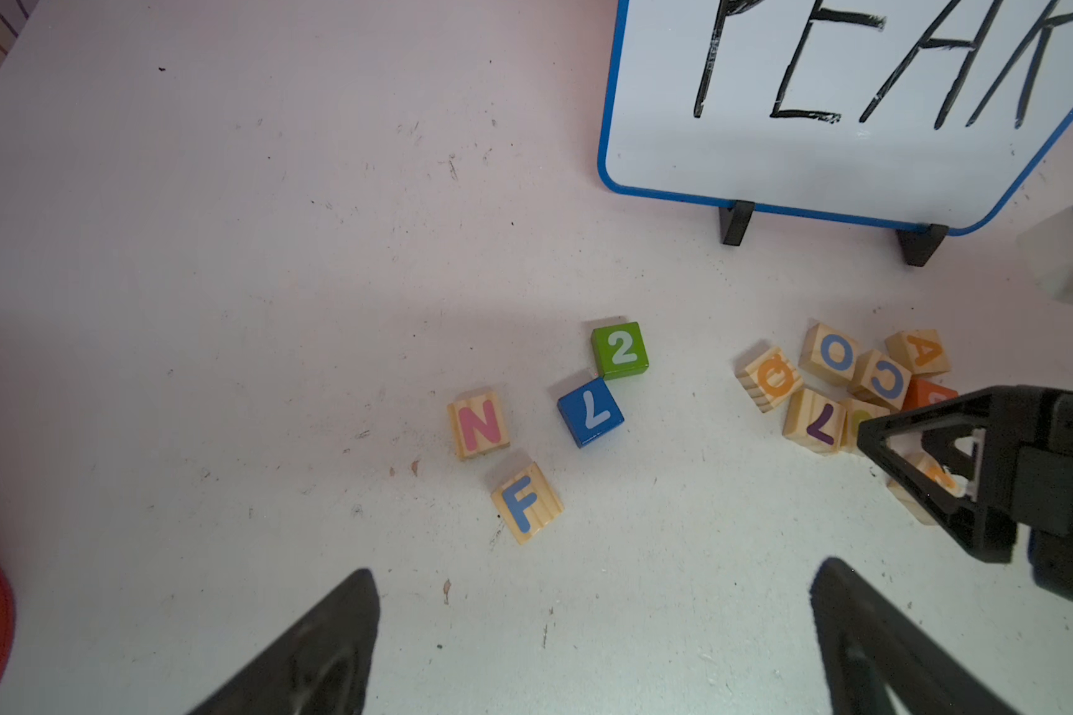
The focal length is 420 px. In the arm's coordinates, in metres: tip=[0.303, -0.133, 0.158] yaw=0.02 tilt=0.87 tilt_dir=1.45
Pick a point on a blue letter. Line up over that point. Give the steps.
Blue letter: at (516, 505)
Spot straight below the gripper: (535, 561)
Error right in the image ~ -0.012 m
Error up in the image ~ 0.026 m
Image right, in the arm's axes = (cos(yaw), sin(yaw)) = (cos(0.02), sin(0.02)) = (1.000, 0.020)
Image up, in the arm's axes = (-sin(yaw), cos(yaw)) = (-0.020, 1.000)
Move = error right * image right + error up * image up = -0.012 * (1.000, 0.020) + 0.026 * (-0.020, 1.000) = (-0.013, 0.026) m
New position = tip + move = (0.303, -0.133) + (-0.013, 0.026) = (0.290, -0.107) m
Length of the move = sqrt((-0.013)**2 + 0.026**2) = 0.029 m
Lined up before moving (within 0.02 m)? 0.029 >= 0.02, so no
